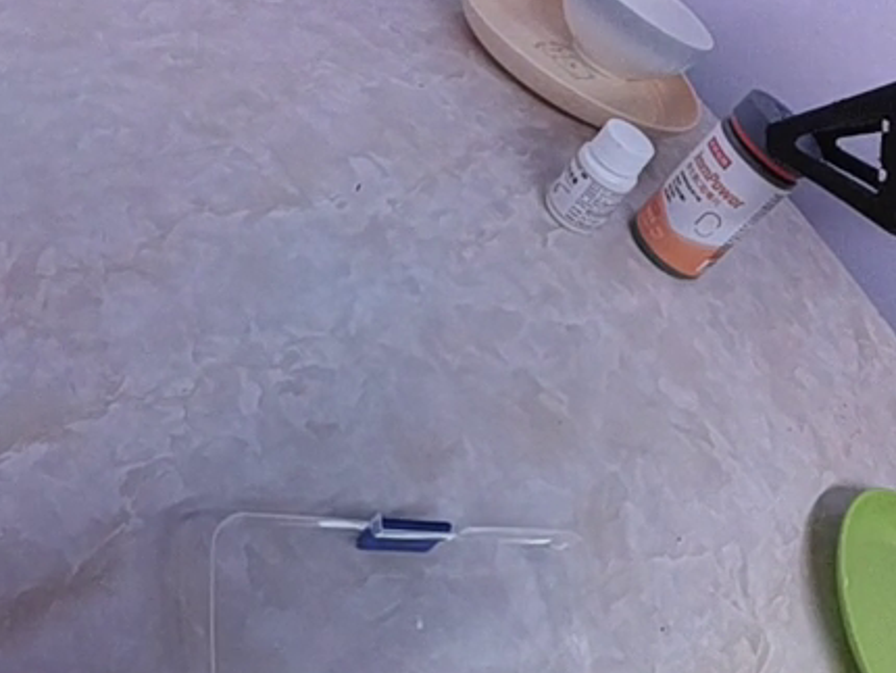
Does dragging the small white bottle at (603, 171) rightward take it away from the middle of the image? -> Yes.
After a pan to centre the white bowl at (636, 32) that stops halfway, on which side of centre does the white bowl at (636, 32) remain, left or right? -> Right.
